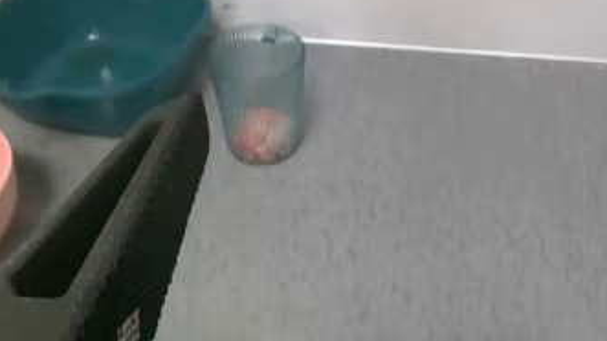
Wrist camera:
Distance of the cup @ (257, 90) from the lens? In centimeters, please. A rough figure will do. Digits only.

52

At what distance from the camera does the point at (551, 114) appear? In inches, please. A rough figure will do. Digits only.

25

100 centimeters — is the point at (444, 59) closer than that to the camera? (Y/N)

Y

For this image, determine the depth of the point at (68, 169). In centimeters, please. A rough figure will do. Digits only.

58

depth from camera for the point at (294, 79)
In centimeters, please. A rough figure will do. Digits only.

53

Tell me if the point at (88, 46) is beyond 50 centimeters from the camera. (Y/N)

Y

